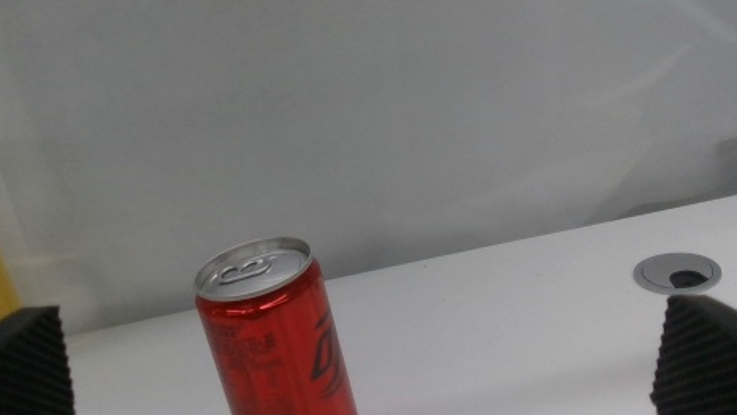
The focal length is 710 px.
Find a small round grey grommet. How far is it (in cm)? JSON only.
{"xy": [674, 273], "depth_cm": 51.1}
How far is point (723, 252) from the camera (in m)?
0.523
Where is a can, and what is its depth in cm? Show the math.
Position in the image: (262, 290)
Edge pixels: (217, 367), (337, 336)
Apparent size = sqrt((337 - 217)^2 + (367 - 336)^2) = 124 px
True size ≈ 5.3 cm
Depth = focal length * true size / apparent size = 710 * 5.3 / 124 = 30.3 cm
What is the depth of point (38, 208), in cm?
60.5
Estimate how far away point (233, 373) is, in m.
0.305
